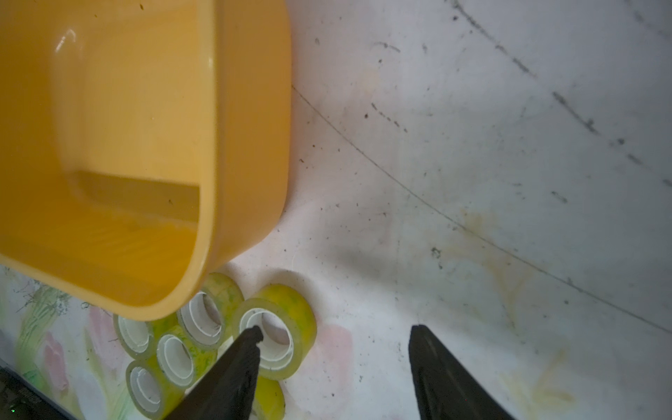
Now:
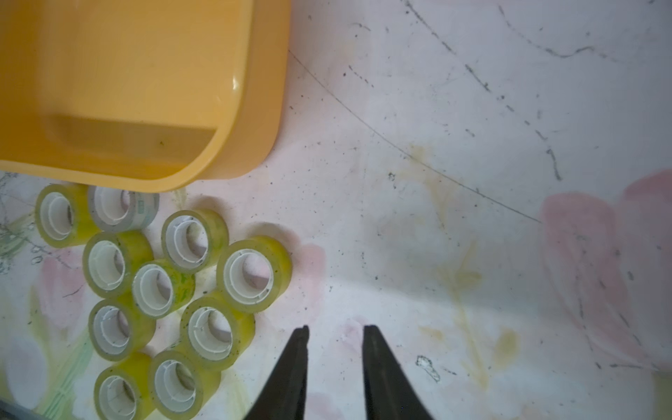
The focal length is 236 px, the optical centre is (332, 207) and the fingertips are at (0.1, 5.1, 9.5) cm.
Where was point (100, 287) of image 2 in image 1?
[131, 348]
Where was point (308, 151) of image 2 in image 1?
[326, 215]
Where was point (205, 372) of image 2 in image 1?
out of view
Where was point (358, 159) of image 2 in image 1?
[389, 227]
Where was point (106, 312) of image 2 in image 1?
[139, 370]
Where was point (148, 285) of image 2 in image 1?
[172, 350]
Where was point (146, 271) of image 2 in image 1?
[168, 339]
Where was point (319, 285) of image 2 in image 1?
[347, 372]
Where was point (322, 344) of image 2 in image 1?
out of view
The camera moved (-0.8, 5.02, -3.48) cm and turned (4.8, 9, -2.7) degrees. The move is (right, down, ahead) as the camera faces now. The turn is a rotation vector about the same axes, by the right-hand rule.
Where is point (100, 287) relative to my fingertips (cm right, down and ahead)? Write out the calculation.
Same point in image 1: (131, 348)
Lens distortion: small
Corrected for the turn = (131, 348) rotated by (-4.8, -9, 2.7) degrees = (31, 392)
Shift in y = 392 - 287 = 105 px
Pixels from centre = 392 - 207 = 185 px
Depth = (focal length * move down - pixels from centre * move ahead) / shift = (236 * 5.02 - 185 * (-3.48)) / 105 = (1184.72 - (-643.8)) / 105 = 1828.52 / 105 = 17.4 cm
Right of the camera: about -17.1 cm
Down from the camera: about 5.5 cm
From the fingertips = (right, down, depth) - fingertips = (-17.1, 5.5, 17.4) - (0.1, 5.1, 9.5) = (-17.2, 0.4, 7.9) cm
Between the fingers? no
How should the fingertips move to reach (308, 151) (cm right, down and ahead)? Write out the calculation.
Same point in image 1: (326, 215)
Lens distortion: small
Corrected for the turn = (326, 215) rotated by (-4.8, -9, 2.7) degrees = (287, 234)
Shift in y = 234 - 151 = 83 px
Pixels from centre = 234 - 207 = 27 px
Depth = (focal length * move down - pixels from centre * move ahead) / shift = (236 * 5.02 - 27 * (-3.48)) / 83 = (1184.72 - (-93.96)) / 83 = 1278.68 / 83 = 15.4 cm
Right of the camera: about -1.5 cm
Down from the camera: about -3.3 cm
From the fingertips = (right, down, depth) - fingertips = (-1.5, -3.3, 15.4) - (0.1, 5.1, 9.5) = (-1.6, -8.4, 5.9) cm
Between the fingers? no
